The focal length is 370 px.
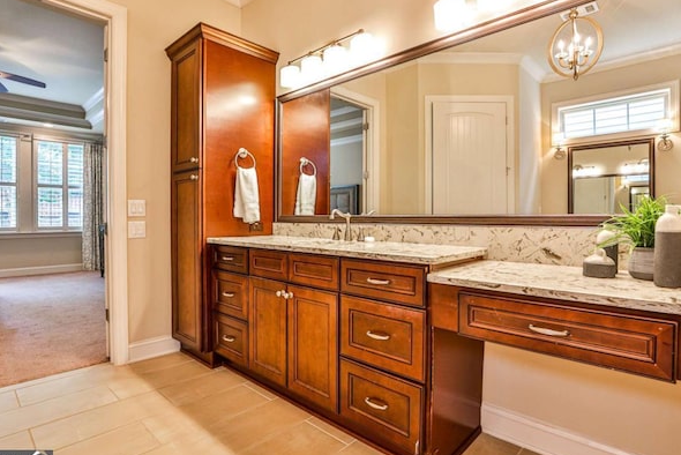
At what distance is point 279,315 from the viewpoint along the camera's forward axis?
78.7 inches

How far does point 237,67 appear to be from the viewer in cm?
266

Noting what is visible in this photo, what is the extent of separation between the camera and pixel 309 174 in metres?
2.74

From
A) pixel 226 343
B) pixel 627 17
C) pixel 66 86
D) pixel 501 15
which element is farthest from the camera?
pixel 66 86

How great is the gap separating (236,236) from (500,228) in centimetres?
178

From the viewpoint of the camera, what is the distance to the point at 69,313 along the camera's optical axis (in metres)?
3.97

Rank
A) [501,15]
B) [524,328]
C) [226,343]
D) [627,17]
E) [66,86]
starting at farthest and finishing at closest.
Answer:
[66,86] → [226,343] → [501,15] → [627,17] → [524,328]

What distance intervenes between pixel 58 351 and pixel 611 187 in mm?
3633

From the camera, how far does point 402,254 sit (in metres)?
1.48

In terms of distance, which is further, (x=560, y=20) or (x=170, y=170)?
(x=170, y=170)

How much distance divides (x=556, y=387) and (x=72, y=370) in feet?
9.38

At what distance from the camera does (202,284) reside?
2511 millimetres

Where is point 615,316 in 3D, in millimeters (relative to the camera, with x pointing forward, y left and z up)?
(999, -749, -243)

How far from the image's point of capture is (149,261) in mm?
2730

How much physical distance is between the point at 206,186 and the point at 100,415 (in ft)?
4.59

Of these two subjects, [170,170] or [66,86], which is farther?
[66,86]

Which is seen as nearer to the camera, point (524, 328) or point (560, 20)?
point (524, 328)

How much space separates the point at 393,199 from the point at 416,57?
2.58 feet

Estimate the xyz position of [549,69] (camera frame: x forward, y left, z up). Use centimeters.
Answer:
(161, -92, 69)

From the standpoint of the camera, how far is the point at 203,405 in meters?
2.00

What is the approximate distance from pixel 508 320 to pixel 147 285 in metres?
2.47

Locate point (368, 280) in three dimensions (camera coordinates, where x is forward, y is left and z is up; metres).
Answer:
(1.58, -0.12, -0.22)

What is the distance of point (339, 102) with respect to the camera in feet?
8.18
